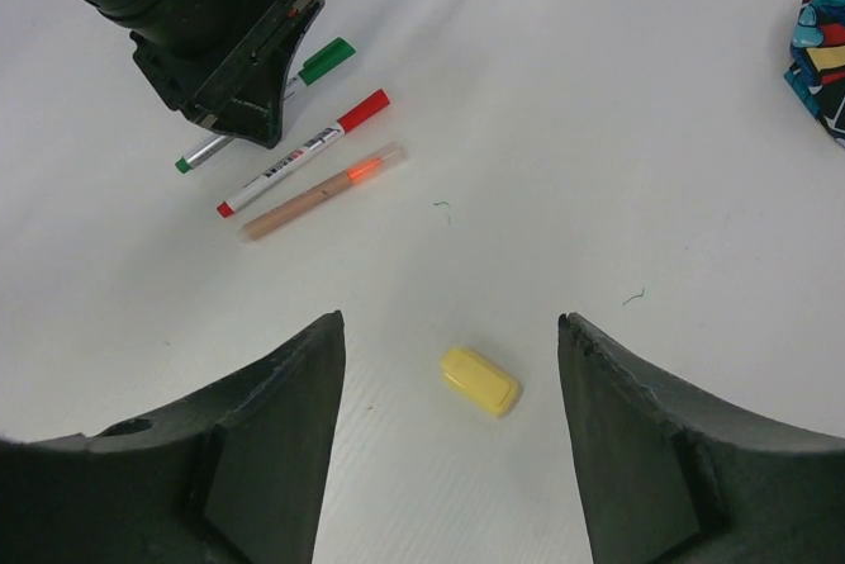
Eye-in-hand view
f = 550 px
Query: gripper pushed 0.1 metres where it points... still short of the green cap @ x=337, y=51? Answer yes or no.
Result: yes
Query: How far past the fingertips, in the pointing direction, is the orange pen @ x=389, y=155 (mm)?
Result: 205
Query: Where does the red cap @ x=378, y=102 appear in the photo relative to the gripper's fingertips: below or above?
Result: above
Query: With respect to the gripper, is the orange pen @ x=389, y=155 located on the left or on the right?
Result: left
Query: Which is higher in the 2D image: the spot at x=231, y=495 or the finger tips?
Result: the finger tips
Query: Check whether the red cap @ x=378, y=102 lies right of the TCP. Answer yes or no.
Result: no
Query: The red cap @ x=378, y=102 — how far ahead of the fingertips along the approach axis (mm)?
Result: 247
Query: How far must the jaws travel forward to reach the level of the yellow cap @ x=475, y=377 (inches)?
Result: 2.4
